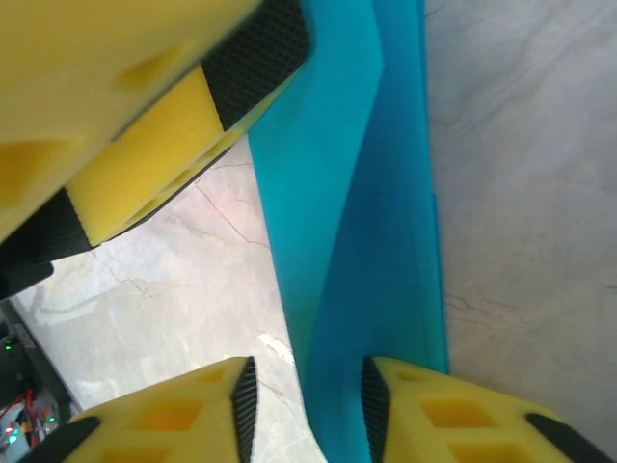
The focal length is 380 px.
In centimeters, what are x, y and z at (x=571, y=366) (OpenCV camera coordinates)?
(4.6, 2.3, 6.5)

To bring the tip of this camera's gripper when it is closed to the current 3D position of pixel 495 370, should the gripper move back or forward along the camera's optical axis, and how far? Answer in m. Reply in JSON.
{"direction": "back", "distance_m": 0.019}

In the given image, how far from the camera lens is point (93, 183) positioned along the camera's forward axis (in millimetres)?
77

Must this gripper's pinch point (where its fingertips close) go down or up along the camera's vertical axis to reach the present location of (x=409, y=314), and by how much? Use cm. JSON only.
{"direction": "up", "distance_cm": 1.7}

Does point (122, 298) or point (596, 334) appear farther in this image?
point (122, 298)

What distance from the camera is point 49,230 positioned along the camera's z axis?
8.1cm

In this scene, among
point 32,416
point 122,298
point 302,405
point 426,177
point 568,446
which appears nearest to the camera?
point 568,446

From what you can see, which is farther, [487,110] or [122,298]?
[122,298]

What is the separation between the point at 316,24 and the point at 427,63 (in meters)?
0.023

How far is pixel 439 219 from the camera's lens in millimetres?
76

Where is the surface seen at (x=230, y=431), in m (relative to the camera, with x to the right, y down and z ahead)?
(-0.013, 0.035, 0.066)

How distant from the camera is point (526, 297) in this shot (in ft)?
0.222

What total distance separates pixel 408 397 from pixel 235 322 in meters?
0.075

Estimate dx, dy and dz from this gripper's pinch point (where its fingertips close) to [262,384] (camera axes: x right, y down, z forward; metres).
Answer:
(-0.015, 0.016, 0.034)

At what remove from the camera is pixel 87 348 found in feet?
0.828

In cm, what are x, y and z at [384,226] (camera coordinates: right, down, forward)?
(1.7, -0.1, 8.1)

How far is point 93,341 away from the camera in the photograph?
0.242 m

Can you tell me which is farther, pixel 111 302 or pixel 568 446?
pixel 111 302

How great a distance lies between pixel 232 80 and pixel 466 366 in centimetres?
7.3

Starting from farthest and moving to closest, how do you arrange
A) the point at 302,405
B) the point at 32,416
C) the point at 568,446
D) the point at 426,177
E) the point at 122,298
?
1. the point at 32,416
2. the point at 122,298
3. the point at 302,405
4. the point at 426,177
5. the point at 568,446

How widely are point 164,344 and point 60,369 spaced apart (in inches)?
8.49

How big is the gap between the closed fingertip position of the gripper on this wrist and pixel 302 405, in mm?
29

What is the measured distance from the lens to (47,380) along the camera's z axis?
1.075 ft

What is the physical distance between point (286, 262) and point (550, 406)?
0.206 feet

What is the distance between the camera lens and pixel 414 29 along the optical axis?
0.070m

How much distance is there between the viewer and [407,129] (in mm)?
74

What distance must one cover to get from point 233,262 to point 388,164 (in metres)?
0.067
